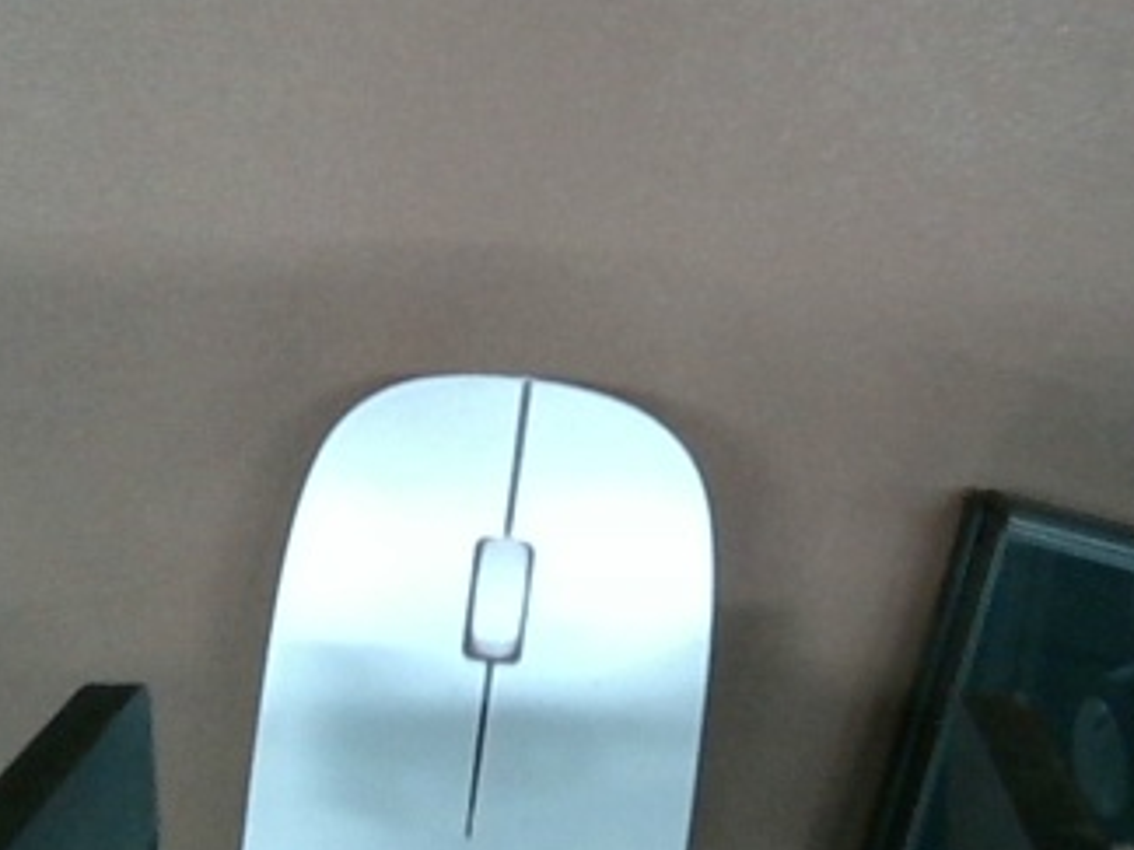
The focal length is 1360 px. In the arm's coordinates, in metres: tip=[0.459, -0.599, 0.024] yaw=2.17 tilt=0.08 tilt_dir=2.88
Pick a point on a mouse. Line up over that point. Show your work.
Mouse: at (491, 634)
Going straight down, the gripper lands at: (552, 756)
Error right in the picture ≈ -0.007 m
Error up in the picture ≈ 0.016 m
Picture right, in the arm's axes = (cos(yaw), sin(yaw)) = (cos(2.17), sin(2.17)) = (-0.564, 0.826)
Picture up, in the arm's axes = (-sin(yaw), cos(yaw)) = (-0.826, -0.564)
Move = error right × picture right + error up × picture up = -0.007 × (-0.564, 0.826) + 0.016 × (-0.826, -0.564) = (-0.009, -0.015) m
Target = tip + move = (0.459, -0.599) + (-0.009, -0.015) = (0.450, -0.614) m
Length of the move = √((-0.009)² + (-0.015)²) = 0.017 m
Already lined up (within 0.02 m)? 0.017 < 0.02, so yes
